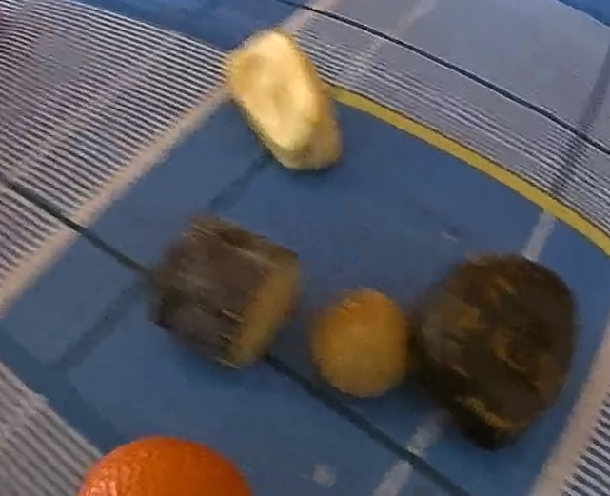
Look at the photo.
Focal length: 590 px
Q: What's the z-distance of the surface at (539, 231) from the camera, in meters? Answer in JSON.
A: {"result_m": 0.195}
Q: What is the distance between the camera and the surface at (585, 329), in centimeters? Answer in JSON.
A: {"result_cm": 17.4}
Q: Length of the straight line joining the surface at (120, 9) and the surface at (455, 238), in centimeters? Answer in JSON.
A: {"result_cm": 19.4}
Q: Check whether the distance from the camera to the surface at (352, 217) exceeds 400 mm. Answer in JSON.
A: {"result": false}
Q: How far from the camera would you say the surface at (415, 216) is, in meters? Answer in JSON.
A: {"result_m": 0.197}
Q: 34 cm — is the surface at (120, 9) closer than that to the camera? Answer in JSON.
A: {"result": true}
